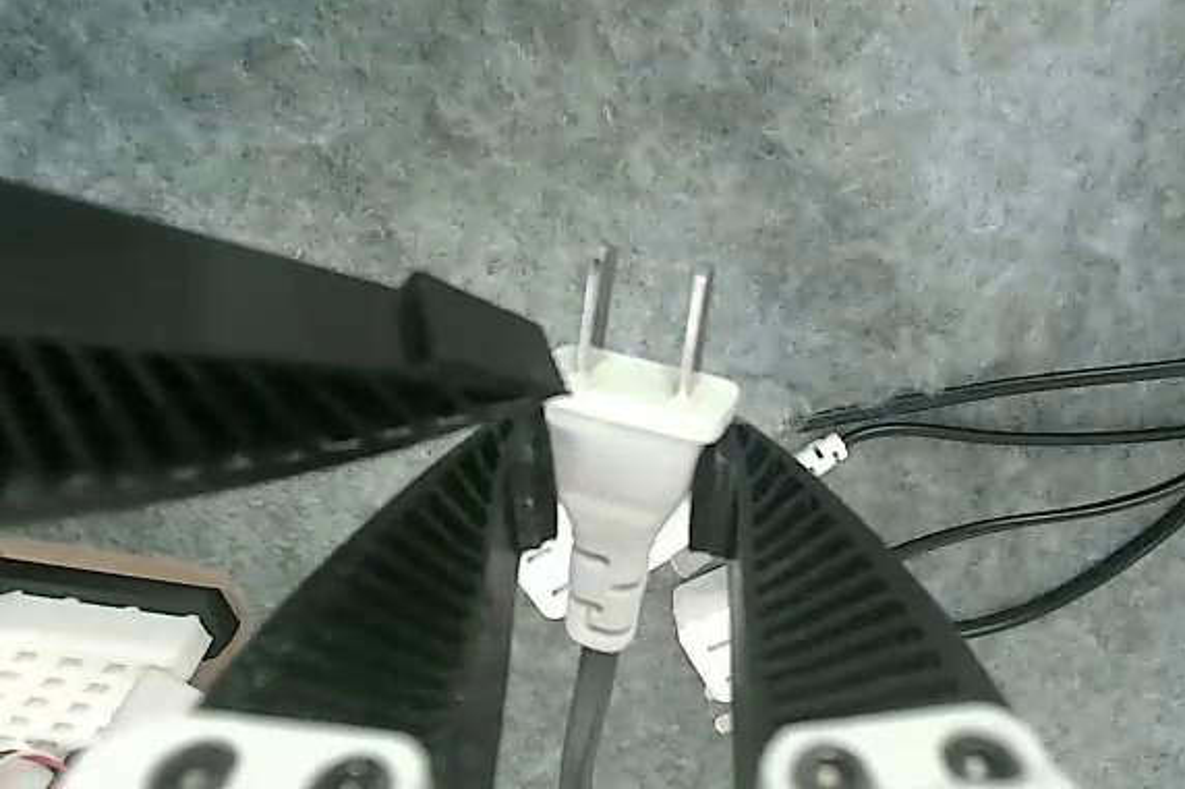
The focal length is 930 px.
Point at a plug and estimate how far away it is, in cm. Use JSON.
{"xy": [632, 425], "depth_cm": 11.1}
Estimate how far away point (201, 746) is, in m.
0.066
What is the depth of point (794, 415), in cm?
23.8
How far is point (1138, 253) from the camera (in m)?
0.228
